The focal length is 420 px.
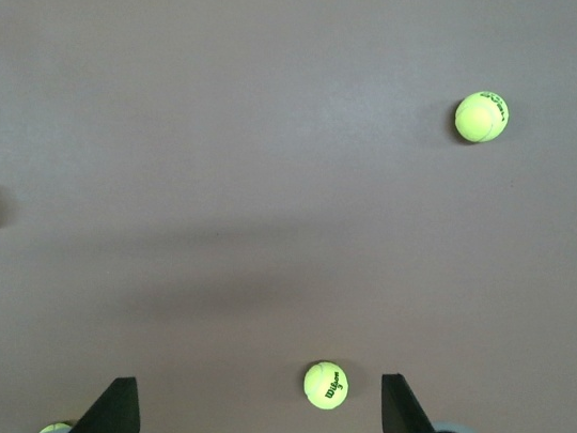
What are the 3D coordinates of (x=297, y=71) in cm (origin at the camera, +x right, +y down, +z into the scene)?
(1.3, -20.7, 59.6)

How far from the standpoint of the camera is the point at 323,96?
0.599 m

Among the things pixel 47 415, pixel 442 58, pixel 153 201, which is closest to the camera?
pixel 442 58

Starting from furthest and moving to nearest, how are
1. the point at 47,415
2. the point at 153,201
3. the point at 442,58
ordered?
the point at 47,415
the point at 153,201
the point at 442,58

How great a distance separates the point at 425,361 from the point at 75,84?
2.239 feet

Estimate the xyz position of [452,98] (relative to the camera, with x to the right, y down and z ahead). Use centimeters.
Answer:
(23.3, -16.7, 59.1)

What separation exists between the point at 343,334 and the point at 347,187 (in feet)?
0.756

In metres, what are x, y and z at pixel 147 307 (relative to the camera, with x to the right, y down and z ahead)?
(-0.225, 0.146, 0.656)

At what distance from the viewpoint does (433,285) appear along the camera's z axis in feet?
2.067

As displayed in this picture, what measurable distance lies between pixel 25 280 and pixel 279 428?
0.480 meters

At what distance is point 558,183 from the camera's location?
60.0cm

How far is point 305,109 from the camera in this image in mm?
602

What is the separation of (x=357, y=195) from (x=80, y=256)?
44.2 centimetres

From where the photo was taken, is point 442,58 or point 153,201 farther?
point 153,201

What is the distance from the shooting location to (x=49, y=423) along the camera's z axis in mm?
691

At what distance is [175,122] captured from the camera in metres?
0.613

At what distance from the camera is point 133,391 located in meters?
0.153

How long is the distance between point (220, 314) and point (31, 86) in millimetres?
446

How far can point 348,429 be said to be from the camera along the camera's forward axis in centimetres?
66.9

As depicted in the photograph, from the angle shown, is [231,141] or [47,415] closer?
[231,141]

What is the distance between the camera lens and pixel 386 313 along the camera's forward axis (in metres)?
0.640

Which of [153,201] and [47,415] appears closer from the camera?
[153,201]

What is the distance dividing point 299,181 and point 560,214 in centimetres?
38.8
